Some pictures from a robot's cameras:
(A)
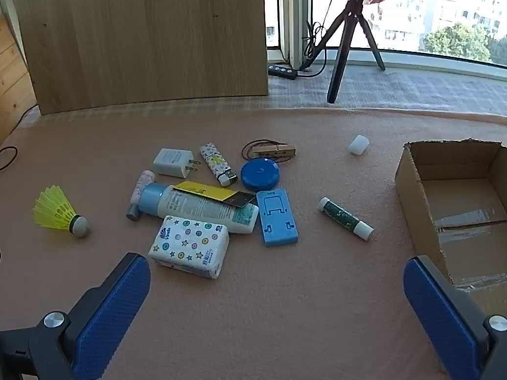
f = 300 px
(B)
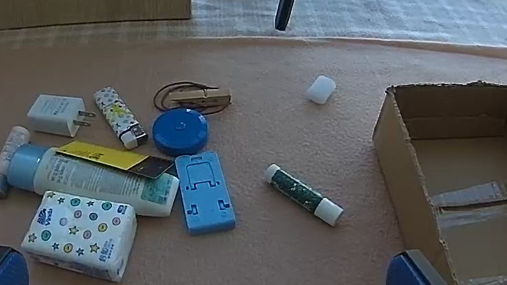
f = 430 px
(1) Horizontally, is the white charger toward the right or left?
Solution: Left
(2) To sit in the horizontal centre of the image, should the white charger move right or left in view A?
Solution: Right
